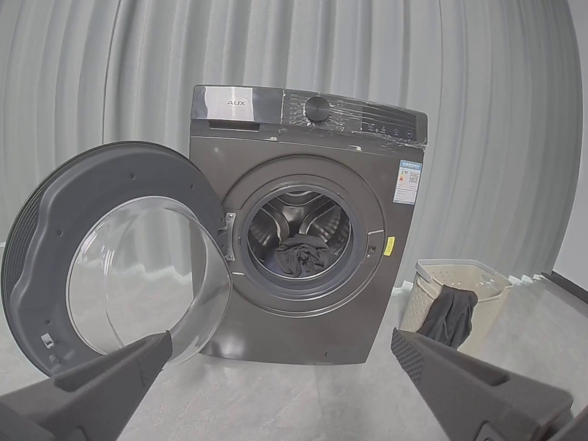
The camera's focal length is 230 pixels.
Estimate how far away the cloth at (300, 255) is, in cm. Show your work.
Actual span ≈ 17.3 cm
Opposite edges: (279, 265), (326, 245)
Span in the image = √((326 - 279)² + (265 - 245)²) = 51 px
Distance from the camera = focal length × actual span / span in the image = 230 × 17.3 / 51 = 78.0 cm
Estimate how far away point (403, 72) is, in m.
0.954
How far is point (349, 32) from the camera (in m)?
0.897
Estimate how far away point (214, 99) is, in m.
0.507
